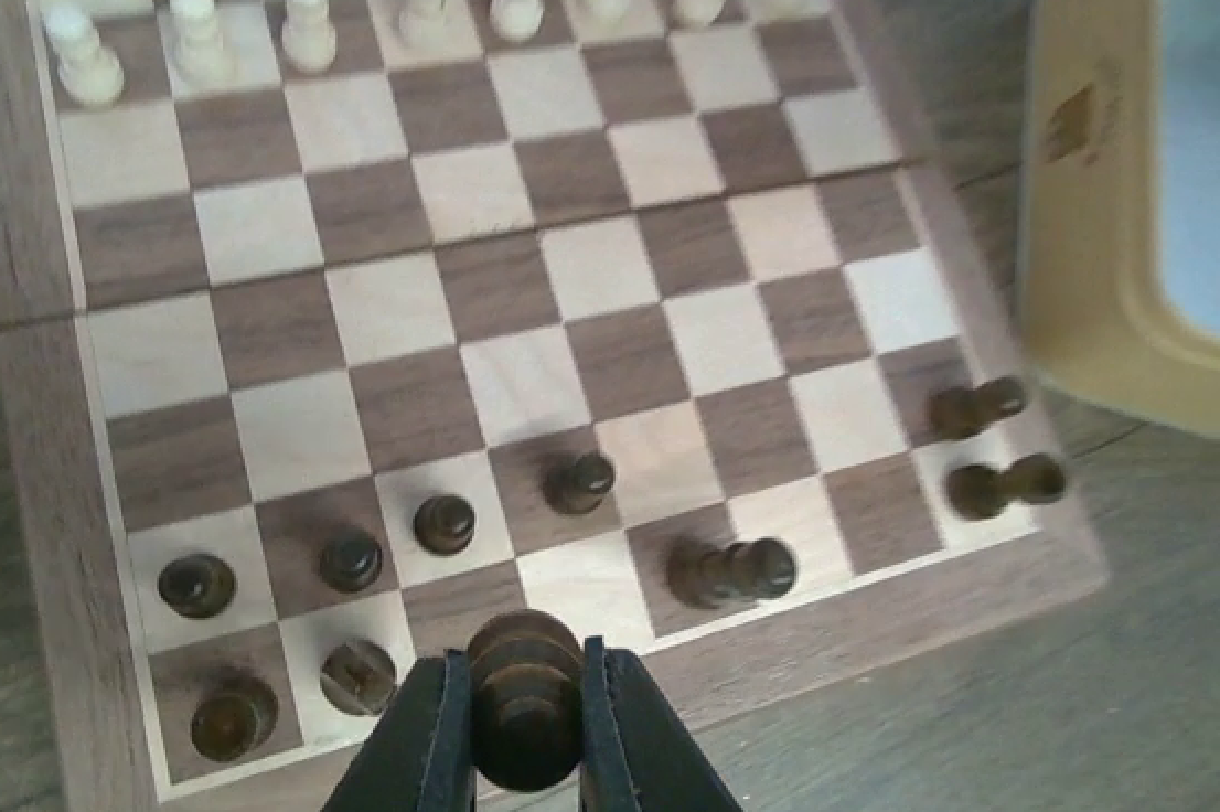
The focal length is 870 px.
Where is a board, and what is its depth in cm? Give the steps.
Location: (301, 305)
Edge pixels: (7, 407), (974, 251)
Size in the image = sqrt((974 - 7)**2 + (407 - 251)**2) = 980 px
Physical size ~ 28.5 cm
Distance = focal length * physical size / size in the image = 870 * 28.5 / 980 = 25.3 cm
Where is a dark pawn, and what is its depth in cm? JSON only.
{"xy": [197, 581], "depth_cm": 18.6}
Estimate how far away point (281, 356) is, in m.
0.228
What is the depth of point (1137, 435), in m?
0.300
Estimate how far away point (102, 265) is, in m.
0.226
